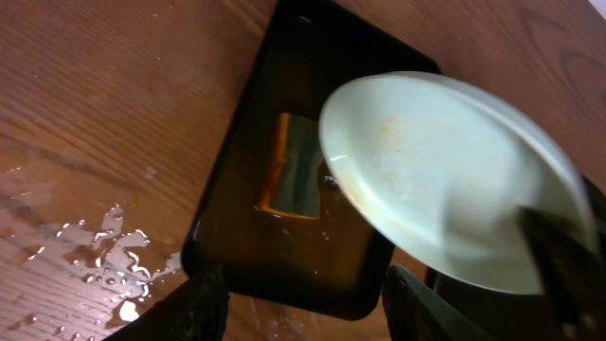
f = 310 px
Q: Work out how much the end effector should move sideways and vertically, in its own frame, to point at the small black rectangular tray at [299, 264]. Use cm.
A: 0.5cm to the left, 14.8cm down.
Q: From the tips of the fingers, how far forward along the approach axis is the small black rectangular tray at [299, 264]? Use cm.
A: ~16.5cm.
